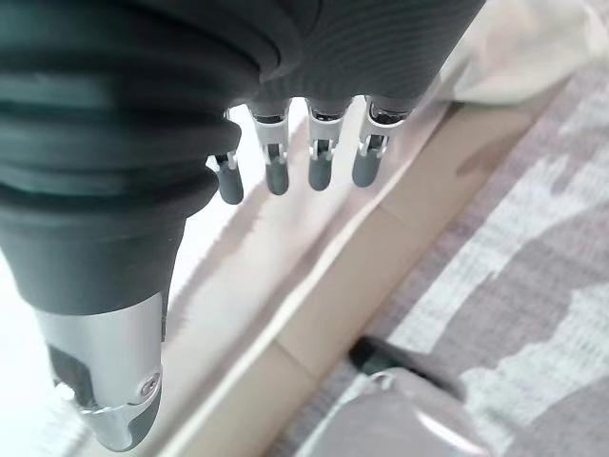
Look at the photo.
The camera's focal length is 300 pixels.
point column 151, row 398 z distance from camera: 75 millimeters
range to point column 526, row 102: 379 millimeters
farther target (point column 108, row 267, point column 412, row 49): point column 412, row 49
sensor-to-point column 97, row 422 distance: 69 millimeters
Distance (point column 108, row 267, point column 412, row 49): 88 millimeters
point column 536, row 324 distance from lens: 442 millimeters
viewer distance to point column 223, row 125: 62 millimeters
